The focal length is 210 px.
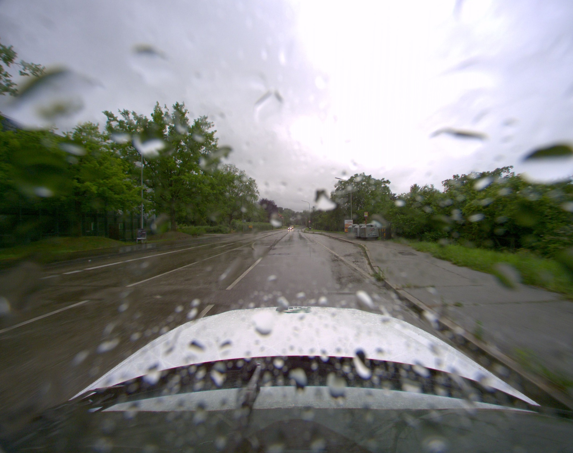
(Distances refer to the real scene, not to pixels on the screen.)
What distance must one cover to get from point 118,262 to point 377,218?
26.5 metres

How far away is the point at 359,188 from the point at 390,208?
2461 cm

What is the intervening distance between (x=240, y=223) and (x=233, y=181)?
2212 cm

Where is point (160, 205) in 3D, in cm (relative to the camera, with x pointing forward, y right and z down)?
(2536, -1536, -232)

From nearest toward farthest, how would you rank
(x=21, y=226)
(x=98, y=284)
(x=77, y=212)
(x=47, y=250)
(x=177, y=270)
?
(x=98, y=284) → (x=177, y=270) → (x=47, y=250) → (x=77, y=212) → (x=21, y=226)

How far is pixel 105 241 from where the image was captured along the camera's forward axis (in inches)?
611

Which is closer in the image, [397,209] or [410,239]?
[410,239]

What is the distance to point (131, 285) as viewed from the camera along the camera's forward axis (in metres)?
5.61

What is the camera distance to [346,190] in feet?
141

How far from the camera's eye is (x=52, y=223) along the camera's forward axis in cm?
2009

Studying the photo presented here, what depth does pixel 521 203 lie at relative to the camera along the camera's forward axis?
11508mm

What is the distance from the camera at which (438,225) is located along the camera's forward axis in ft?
57.3

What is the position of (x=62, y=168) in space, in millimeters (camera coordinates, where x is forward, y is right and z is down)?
(15247, -16229, -3976)

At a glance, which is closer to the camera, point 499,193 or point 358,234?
point 499,193

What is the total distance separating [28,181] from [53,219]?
12.7 meters

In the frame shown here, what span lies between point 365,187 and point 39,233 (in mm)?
48602

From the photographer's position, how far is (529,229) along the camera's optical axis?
10.9m

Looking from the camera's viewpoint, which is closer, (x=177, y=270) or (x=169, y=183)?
(x=177, y=270)

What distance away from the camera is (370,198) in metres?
35.7

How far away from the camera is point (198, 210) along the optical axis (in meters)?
30.0

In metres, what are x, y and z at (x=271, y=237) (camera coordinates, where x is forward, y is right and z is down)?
(28.28, -2.54, 1.66)

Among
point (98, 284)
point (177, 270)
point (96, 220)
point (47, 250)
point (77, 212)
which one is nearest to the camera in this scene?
point (98, 284)

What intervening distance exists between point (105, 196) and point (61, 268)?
718 cm
